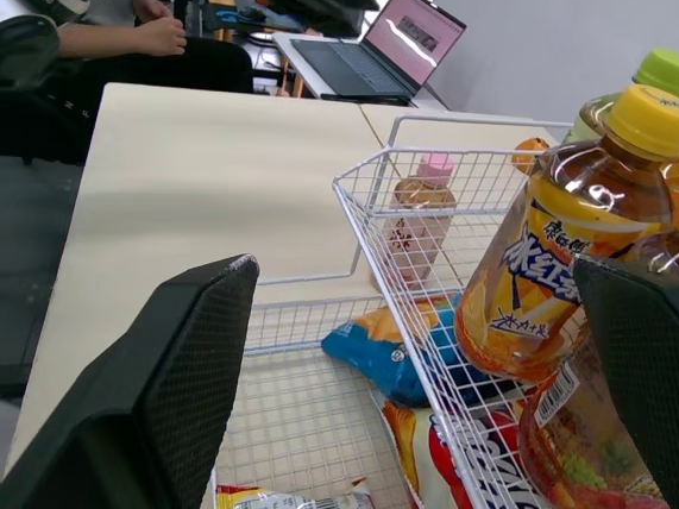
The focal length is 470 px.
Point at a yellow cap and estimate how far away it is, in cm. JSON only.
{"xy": [648, 117], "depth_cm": 16.5}
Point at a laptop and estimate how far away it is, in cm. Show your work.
Location: (410, 36)
Edge pixels: (327, 82), (453, 16)
Size in the image = sqrt((453 - 327)^2 + (82 - 16)^2) = 142 px
Actual size ≈ 33.7 cm
Depth = focal length * actual size / size in the image = 470 * 33.7 / 142 = 111.5 cm
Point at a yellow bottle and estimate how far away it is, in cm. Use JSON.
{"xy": [596, 196], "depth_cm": 17.4}
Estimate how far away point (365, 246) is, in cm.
25.9
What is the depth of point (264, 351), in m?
0.382
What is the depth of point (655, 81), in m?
0.245
